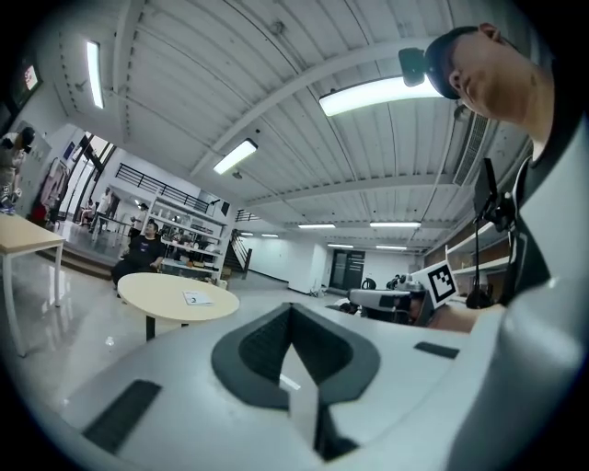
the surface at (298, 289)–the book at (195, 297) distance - 498 cm
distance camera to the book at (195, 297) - 86 cm
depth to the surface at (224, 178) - 317 cm
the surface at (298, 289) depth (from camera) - 542 cm
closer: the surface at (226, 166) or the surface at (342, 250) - the surface at (226, 166)
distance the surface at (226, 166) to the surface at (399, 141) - 257 cm
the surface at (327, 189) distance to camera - 264 cm
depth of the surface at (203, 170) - 285 cm
